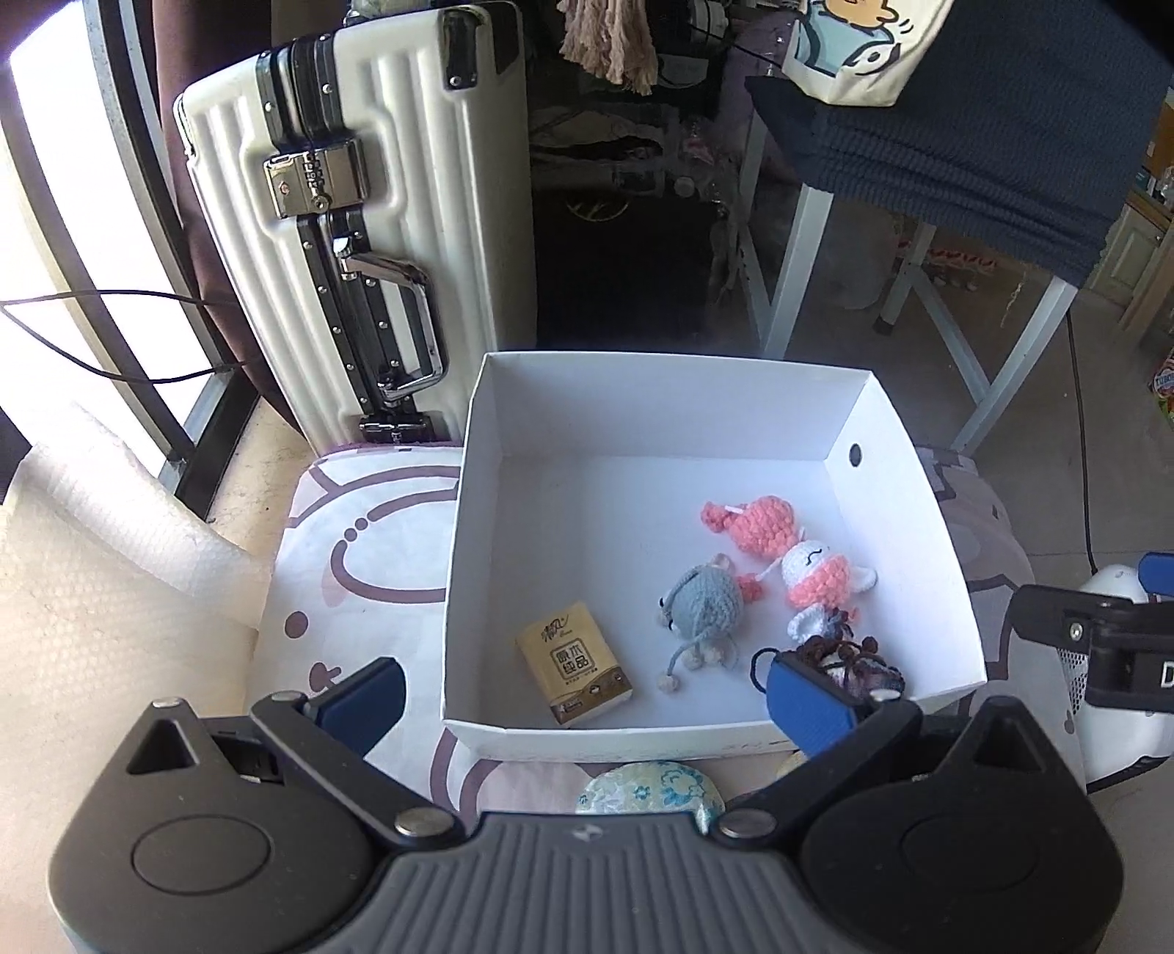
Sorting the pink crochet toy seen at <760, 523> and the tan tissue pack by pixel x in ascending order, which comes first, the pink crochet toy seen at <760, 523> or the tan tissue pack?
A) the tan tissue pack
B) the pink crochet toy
A) the tan tissue pack
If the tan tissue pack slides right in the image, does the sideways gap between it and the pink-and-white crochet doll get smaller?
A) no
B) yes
B) yes
